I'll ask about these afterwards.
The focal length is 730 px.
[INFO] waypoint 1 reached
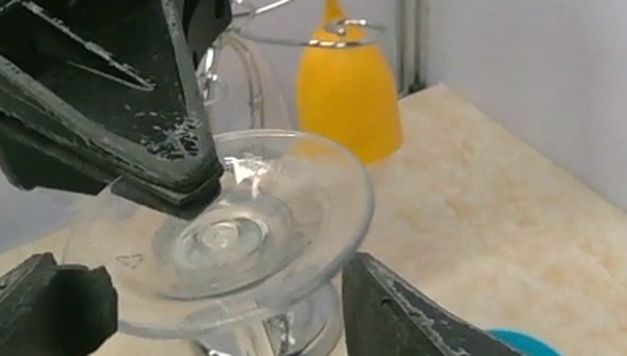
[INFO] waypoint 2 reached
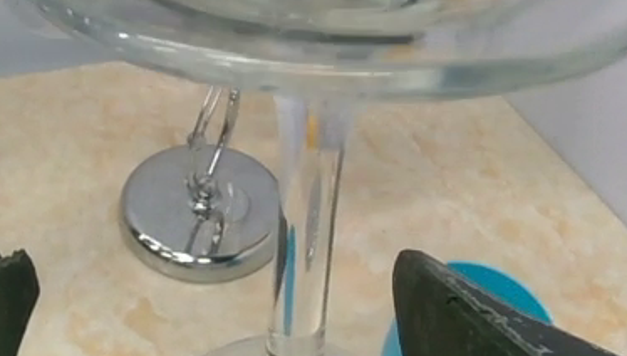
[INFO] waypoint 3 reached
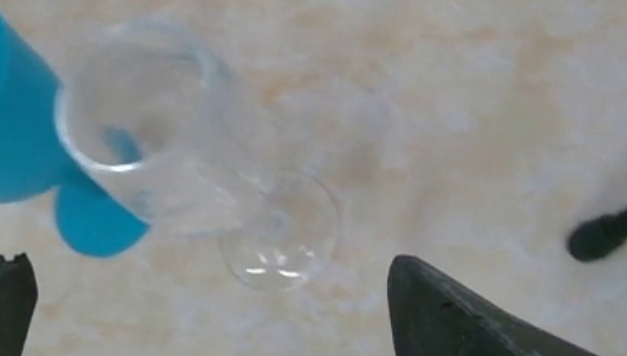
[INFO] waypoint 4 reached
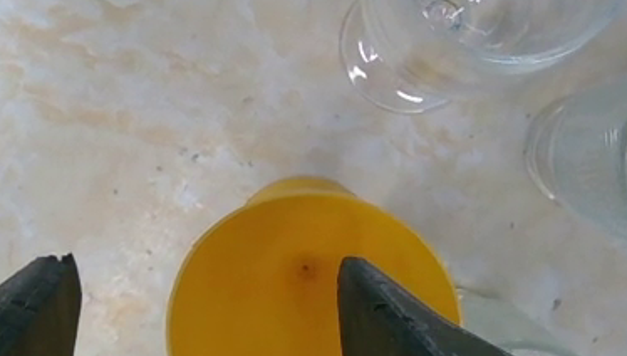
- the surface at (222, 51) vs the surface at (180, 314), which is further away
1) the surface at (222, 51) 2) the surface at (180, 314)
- 1) the surface at (222, 51)
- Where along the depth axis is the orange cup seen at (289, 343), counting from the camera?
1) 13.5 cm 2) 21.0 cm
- 2) 21.0 cm
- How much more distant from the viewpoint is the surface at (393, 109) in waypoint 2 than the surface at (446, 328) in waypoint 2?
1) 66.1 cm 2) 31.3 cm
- 1) 66.1 cm
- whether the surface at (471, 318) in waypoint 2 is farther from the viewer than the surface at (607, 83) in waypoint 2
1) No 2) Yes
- 1) No
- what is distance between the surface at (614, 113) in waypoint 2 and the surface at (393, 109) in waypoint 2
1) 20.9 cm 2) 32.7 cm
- 1) 20.9 cm
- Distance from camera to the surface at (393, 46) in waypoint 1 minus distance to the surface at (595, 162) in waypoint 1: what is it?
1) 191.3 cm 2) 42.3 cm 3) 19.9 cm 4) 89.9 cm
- 3) 19.9 cm
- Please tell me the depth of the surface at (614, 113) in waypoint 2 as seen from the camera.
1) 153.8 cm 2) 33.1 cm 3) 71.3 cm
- 3) 71.3 cm
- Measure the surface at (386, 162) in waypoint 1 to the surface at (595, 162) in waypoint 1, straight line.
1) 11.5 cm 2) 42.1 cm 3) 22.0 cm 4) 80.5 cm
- 3) 22.0 cm
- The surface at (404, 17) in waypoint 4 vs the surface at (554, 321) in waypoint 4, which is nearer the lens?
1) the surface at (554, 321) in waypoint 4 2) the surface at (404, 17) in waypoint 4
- 2) the surface at (404, 17) in waypoint 4
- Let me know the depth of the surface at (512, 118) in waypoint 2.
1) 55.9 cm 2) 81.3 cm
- 2) 81.3 cm
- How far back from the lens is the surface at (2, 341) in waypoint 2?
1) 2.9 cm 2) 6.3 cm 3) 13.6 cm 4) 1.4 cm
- 3) 13.6 cm
